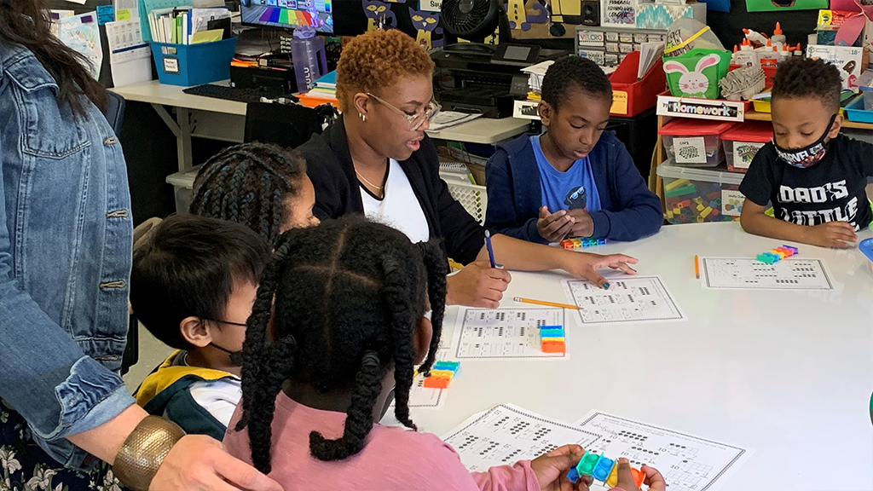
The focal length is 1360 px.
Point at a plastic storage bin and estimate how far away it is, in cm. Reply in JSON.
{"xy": [700, 194], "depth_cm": 387.9}
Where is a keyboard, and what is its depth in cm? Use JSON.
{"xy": [238, 93], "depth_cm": 435.8}
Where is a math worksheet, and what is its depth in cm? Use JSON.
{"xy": [511, 437], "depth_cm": 240.6}
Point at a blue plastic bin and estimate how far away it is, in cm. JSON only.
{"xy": [193, 62], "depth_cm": 456.2}
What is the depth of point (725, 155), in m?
3.817
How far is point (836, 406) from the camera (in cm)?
245.4
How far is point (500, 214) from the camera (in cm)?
320.7
